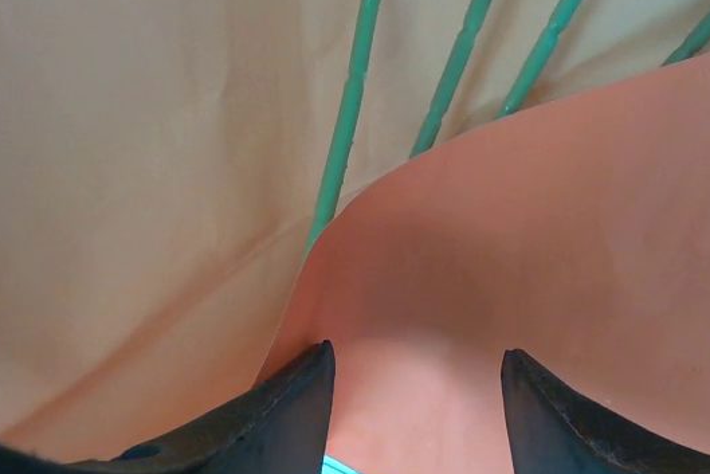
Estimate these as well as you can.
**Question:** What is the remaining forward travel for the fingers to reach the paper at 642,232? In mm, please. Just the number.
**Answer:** 27

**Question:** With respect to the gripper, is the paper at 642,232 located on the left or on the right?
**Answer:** right

